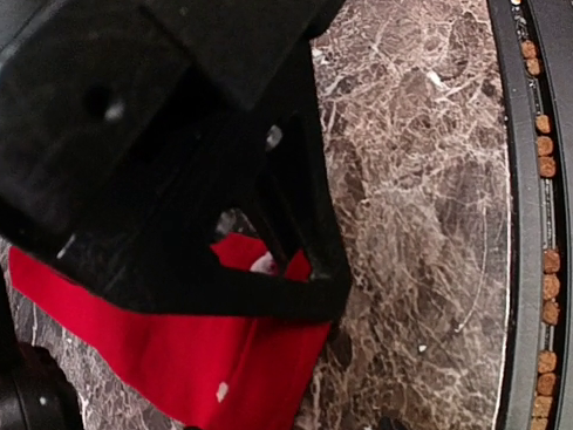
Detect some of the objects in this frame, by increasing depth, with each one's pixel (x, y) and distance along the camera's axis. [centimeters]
- brown pellet: [543, 404]; 10.3 cm
- brown pellet: [546, 384]; 10.5 cm
- brown pellet: [547, 359]; 10.7 cm
- brown pellet: [551, 312]; 11.0 cm
- brown pellet: [551, 288]; 11.2 cm
- brown pellet: [552, 264]; 11.2 cm
- brown pellet: [547, 165]; 12.2 cm
- brown pellet: [545, 147]; 12.4 cm
- brown pellet: [543, 125]; 12.5 cm
- brown pellet: [533, 68]; 13.1 cm
- brown pellet: [529, 48]; 13.4 cm

